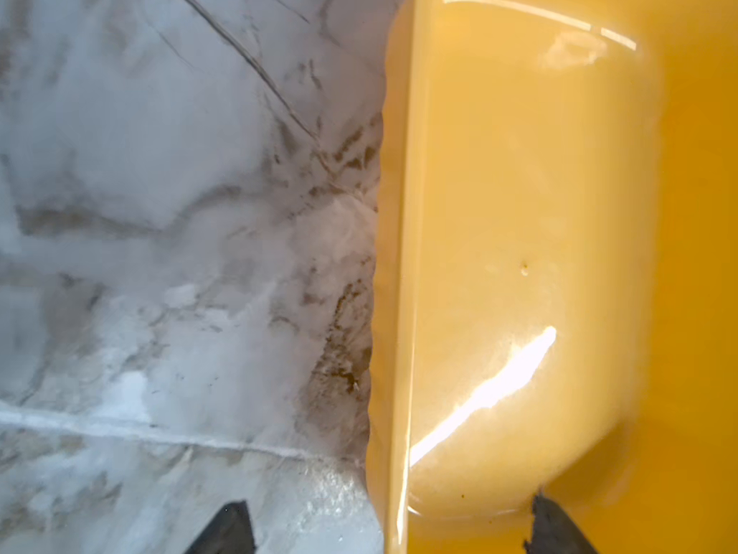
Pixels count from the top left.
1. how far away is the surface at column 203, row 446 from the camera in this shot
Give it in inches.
Around 7.0 inches.
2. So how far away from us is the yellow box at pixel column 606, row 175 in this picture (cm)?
Somewhere near 21.4 centimeters.
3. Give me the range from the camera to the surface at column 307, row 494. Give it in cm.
Roughly 19.1 centimeters.
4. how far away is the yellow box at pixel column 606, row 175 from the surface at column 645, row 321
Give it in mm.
Roughly 69 millimeters in a straight line.
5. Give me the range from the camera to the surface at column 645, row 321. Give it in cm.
I'd say 22.7 centimeters.
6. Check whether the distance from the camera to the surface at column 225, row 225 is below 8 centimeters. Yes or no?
no
